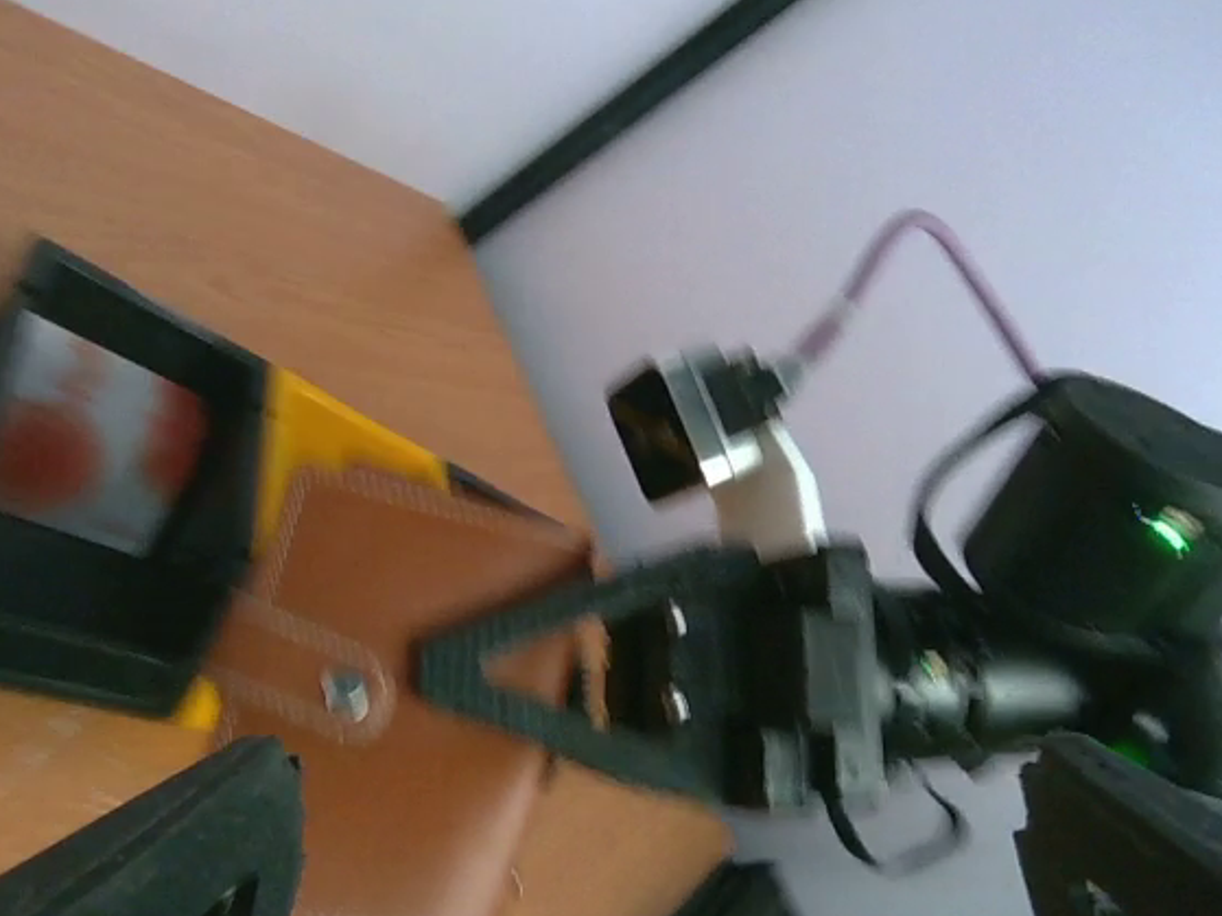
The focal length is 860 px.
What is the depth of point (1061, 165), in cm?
72.2
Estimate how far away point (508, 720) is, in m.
0.204
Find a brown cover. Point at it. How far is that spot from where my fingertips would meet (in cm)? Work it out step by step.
Where the fingertips would meet: pixel (656, 788), depth ≈ 9.5 cm
Brown cover: pixel (420, 794), depth ≈ 20.1 cm
Forward = object depth − fingertip depth = 20.1 − 9.5 = 10.6 cm
Right of the fingertips ≈ -5.4 cm
Down from the fingertips ≈ 4.1 cm
Total distance = √(forward² + right² + down²) = √(10.6² + (-5.4)² + 4.1²) = 12.6 cm
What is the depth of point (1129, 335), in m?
0.696
